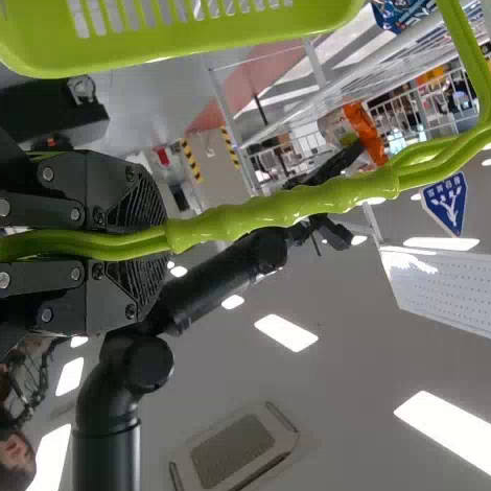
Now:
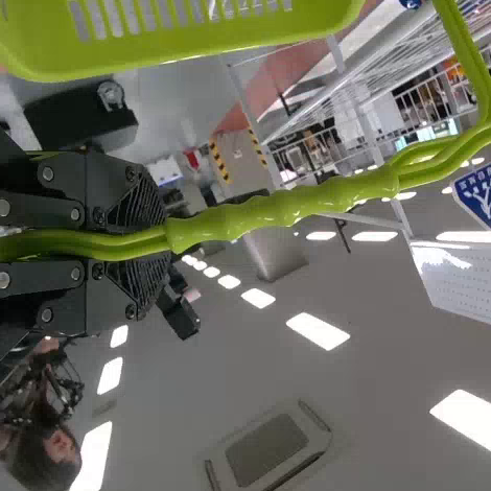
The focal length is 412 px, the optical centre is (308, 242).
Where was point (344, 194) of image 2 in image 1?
moved
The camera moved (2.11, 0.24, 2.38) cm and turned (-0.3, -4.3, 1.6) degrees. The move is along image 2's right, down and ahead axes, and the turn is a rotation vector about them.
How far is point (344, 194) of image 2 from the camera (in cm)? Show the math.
Match in image 1: it moved, so can't triangulate
Depth ≈ 14.0 cm
